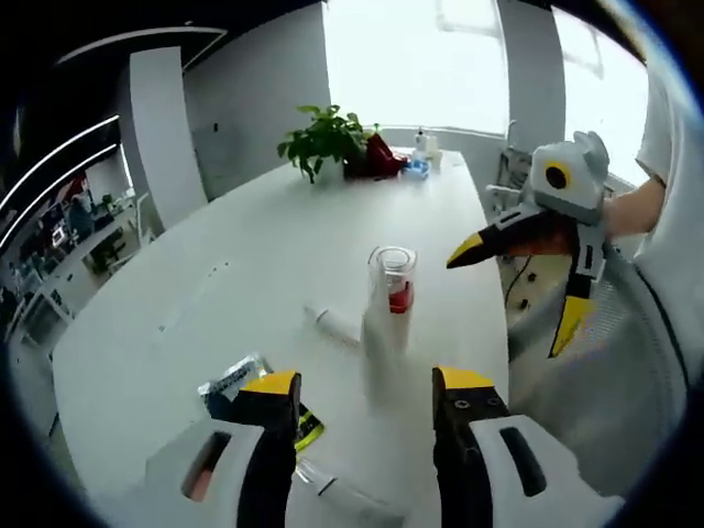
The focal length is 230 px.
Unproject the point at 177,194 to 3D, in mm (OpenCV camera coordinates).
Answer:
(-2092, -817, 2035)

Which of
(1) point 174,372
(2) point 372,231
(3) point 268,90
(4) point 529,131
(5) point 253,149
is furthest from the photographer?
(5) point 253,149

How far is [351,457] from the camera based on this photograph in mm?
188

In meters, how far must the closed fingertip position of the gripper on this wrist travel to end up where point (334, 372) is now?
0.18

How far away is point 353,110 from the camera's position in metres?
2.04

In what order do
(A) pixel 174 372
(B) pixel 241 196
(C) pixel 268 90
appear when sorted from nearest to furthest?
(A) pixel 174 372 → (B) pixel 241 196 → (C) pixel 268 90

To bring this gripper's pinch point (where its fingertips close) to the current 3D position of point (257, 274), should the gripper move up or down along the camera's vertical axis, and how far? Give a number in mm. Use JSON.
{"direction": "up", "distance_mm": 29}

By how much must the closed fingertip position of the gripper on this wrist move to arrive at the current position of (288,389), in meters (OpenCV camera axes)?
(-0.027, 0.004, -0.037)

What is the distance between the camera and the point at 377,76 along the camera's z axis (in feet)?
5.72

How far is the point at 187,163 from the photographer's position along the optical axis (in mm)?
2054

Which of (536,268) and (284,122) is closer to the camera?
(536,268)

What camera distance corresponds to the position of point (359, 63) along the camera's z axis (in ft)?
5.55

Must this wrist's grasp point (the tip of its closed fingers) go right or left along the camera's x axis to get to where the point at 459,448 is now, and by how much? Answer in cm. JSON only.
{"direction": "right", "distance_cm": 3.3}

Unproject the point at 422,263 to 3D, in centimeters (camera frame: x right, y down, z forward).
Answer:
(13.1, -0.2, 45.2)

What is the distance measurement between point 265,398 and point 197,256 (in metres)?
0.64

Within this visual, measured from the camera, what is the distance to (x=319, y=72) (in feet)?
5.92

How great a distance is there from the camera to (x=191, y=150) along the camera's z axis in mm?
2056

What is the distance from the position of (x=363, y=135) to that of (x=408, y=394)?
3.052 ft

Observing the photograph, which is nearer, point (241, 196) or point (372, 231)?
point (372, 231)

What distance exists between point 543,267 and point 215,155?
13.495 feet

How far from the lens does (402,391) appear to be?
25.2cm

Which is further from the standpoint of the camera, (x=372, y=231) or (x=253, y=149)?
(x=253, y=149)

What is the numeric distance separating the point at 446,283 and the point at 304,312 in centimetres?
25.4

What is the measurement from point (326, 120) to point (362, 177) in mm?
303

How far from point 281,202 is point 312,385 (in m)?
0.70

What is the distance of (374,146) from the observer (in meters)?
0.92

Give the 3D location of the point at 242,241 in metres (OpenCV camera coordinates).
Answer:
(-0.320, -0.064, 0.596)
